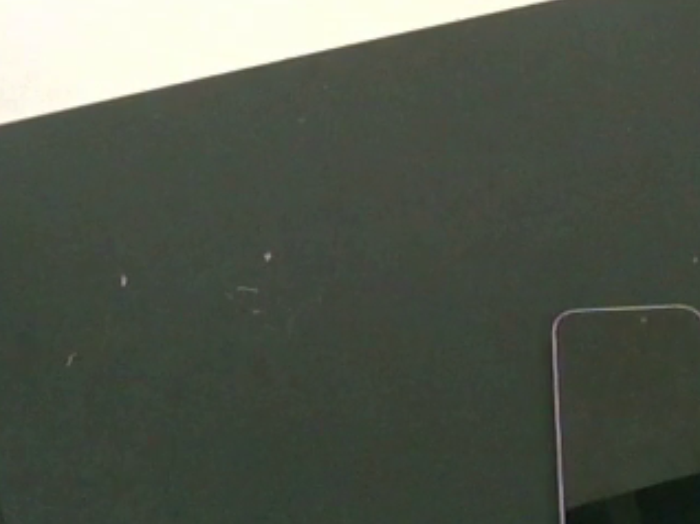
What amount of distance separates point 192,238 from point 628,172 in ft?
0.838

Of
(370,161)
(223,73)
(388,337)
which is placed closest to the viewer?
(388,337)

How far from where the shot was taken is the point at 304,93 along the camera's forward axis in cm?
58.7

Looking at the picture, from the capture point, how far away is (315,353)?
1.459ft

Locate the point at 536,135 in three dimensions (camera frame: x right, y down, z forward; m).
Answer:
(0.112, -0.077, 0.515)

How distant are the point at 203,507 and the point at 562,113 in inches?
12.08

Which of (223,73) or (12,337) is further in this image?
(223,73)

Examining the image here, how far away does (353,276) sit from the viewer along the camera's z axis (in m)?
0.473

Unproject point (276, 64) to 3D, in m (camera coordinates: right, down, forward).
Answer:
(-0.052, -0.141, 0.616)

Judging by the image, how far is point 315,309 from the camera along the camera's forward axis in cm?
46.4

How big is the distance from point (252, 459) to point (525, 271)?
167 mm

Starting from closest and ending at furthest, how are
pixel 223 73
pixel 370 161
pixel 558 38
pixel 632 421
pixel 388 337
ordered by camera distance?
pixel 632 421 → pixel 388 337 → pixel 370 161 → pixel 558 38 → pixel 223 73

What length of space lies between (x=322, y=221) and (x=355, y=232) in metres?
0.023

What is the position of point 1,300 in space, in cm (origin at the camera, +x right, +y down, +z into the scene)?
(-20.4, 2.2, 51.8)

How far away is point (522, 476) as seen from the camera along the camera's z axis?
37.8cm

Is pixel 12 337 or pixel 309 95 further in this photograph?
pixel 309 95

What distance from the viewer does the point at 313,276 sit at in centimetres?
48.0

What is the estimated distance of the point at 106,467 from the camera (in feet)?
1.402

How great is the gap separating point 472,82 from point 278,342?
0.730 ft

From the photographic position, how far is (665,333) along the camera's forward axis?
1.334 feet

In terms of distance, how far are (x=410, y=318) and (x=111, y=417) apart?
0.160 m

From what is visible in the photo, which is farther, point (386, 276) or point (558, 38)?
point (558, 38)

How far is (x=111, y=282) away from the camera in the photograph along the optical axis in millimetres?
509
